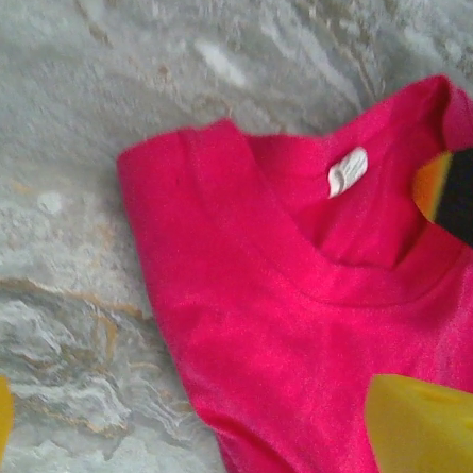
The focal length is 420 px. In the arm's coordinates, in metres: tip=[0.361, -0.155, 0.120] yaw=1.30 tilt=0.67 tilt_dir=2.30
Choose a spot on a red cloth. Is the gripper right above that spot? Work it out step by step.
Red cloth: pixel (290, 293)
Going straight down, the gripper lands at: (99, 342)
Offset right in the image ≈ 0.086 m
Offset up in the image ≈ 0.021 m
Image right, in the arm's axes = (cos(yaw), sin(yaw)) = (cos(1.30), sin(1.30)) = (0.267, 0.964)
Image up, in the arm's axes = (-sin(yaw), cos(yaw)) = (-0.964, 0.267)
Move = offset right × image right + offset up × image up = 0.086 × (0.267, 0.964) + 0.021 × (-0.964, 0.267) = (0.003, 0.089) m
New position = tip + move = (0.361, -0.155) + (0.003, 0.089) = (0.364, -0.066) m
Length of the move = √(0.003² + 0.089²) = 0.089 m
Lined up (within 0.02 m)? 0.089 ≥ 0.02, so no
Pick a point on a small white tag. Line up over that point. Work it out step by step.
Small white tag: pixel (350, 169)
Going straight down, the gripper lands at: (99, 342)
Offset right in the image ≈ 0.119 m
Offset up in the image ≈ 0.083 m
Image right, in the arm's axes = (cos(yaw), sin(yaw)) = (cos(1.30), sin(1.30)) = (0.267, 0.964)
Image up, in the arm's axes = (-sin(yaw), cos(yaw)) = (-0.964, 0.267)
Move = offset right × image right + offset up × image up = 0.119 × (0.267, 0.964) + 0.083 × (-0.964, 0.267) = (-0.048, 0.137) m
New position = tip + move = (0.361, -0.155) + (-0.048, 0.137) = (0.313, -0.018) m
Length of the move = √((-0.048)² + 0.137²) = 0.145 m
Lined up to begin with (within 0.02 m)? 0.145 ≥ 0.02, so no
